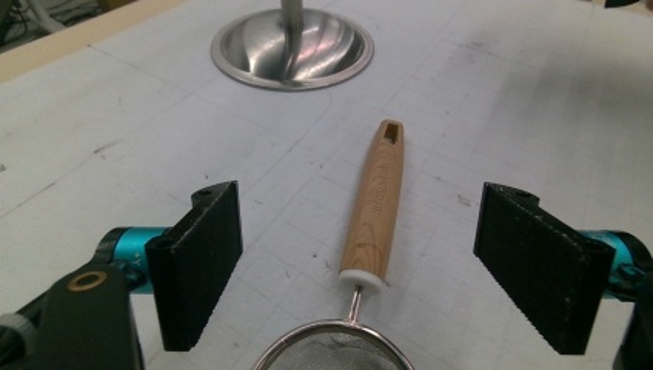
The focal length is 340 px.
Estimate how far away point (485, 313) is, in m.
0.158
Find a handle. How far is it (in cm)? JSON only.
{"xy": [365, 255], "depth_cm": 15.3}
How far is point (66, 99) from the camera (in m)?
0.251
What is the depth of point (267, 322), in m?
0.153
